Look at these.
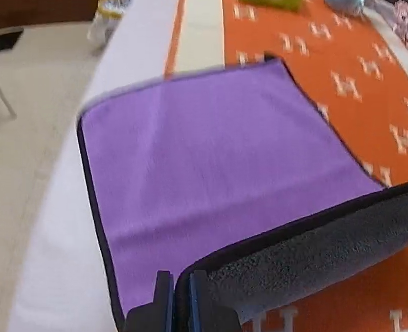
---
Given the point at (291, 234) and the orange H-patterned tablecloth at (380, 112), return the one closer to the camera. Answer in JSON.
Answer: {"answer": "point at (291, 234)"}
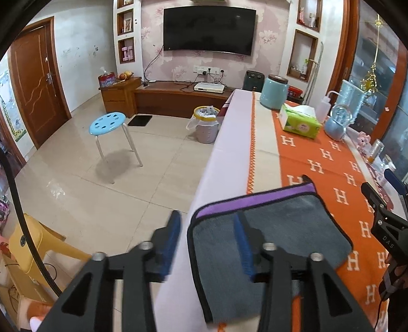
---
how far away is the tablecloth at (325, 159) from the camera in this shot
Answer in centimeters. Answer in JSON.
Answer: {"answer_cm": 41.0}
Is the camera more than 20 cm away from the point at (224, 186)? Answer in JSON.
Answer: {"answer": true}
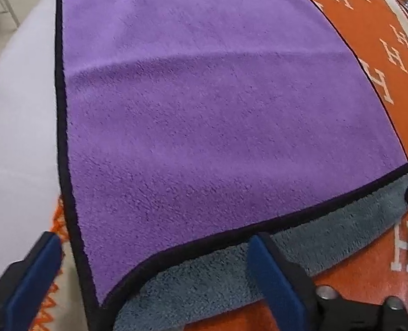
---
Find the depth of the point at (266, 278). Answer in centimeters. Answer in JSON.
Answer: {"answer_cm": 9.9}
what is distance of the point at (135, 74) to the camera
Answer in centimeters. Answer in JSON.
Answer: {"answer_cm": 16.8}
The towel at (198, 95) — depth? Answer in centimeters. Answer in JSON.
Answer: {"answer_cm": 17.3}
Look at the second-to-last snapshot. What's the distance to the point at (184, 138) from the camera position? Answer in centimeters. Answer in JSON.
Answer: {"answer_cm": 172.4}
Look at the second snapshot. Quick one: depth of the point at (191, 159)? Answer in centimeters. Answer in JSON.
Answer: {"answer_cm": 150.3}
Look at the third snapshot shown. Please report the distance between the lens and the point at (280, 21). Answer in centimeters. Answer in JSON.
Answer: {"answer_cm": 23.4}
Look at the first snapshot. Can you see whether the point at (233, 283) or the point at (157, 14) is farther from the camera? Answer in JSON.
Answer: {"answer": "point at (157, 14)"}
